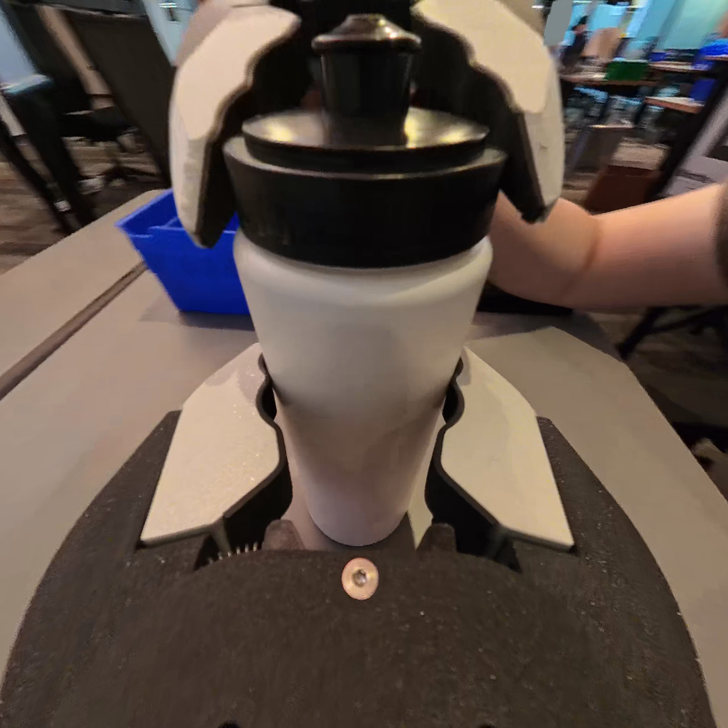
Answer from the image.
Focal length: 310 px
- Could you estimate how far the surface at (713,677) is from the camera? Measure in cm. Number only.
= 15.5
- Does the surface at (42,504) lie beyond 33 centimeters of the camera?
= No.
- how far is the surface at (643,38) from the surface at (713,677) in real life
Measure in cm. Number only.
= 713.0
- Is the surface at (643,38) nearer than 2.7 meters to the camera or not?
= No.
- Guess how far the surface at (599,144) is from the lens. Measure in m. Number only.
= 3.246
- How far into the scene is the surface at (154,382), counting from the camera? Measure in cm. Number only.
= 28.1
